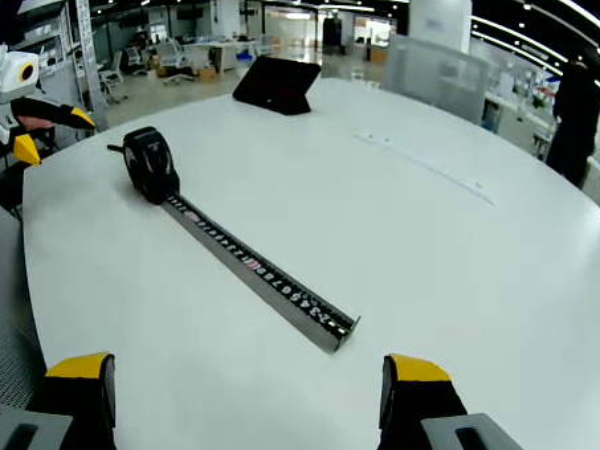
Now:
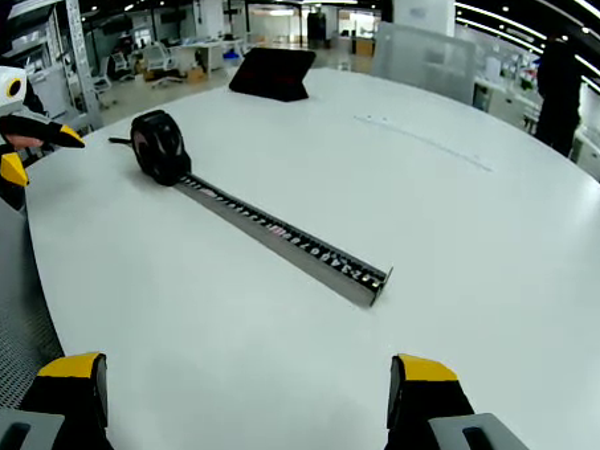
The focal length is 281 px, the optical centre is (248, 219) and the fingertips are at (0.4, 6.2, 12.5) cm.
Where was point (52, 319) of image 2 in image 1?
[36, 327]
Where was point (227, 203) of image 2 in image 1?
[208, 229]
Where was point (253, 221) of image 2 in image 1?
[231, 252]
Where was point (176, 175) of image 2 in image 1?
[164, 193]
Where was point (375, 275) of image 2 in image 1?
[343, 321]
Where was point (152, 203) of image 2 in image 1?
[139, 219]
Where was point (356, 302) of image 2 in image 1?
[322, 346]
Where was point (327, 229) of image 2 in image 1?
[305, 265]
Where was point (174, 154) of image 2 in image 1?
[162, 172]
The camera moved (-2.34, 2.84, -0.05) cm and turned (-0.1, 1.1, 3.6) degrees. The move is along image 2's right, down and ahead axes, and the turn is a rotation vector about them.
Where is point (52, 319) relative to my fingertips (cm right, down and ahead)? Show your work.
Match in image 1: (36, 327)
Lens distortion: too large to triangulate
Depth by eye ≈ 18.4 cm
Right of the camera ≈ -16.6 cm
Down from the camera ≈ 8.5 cm
Offset = (right, down, depth) - fingertips = (-16.6, 8.5, 18.4) - (0.4, 6.2, 12.5) = (-17.0, 2.3, 5.9) cm
Between the fingers? no
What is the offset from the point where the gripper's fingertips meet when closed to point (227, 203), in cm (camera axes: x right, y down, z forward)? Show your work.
Match in image 1: (208, 229)
Lens distortion: small
Corrected for the turn = (208, 229) rotated by (0.1, -1.1, -3.6) degrees = (203, 231)
Shift in y = 231 - 203 = 28 px
Pixels from centre = 231 - 219 = 12 px
Depth = (focal length · move down - pixels from centre · move ahead) / shift = (281 · 2.84 - 12 · (-0.05)) / 28 = (798.04 - (-0.6)) / 28 = 798.64 / 28 = 28.5 cm
Right of the camera = (x - centre x) · depth / focal length = (227 - 248) · 28.5 / 281 = -2.1 cm
Down from the camera = (y - centre y) · depth / focal length = (203 - 219) · 28.5 / 281 = -1.6 cm
Offset = (right, down, depth) - fingertips = (-2.1, -1.6, 28.5) - (0.4, 6.2, 12.5) = (-2.5, -7.8, 16.0) cm
Between the fingers? no
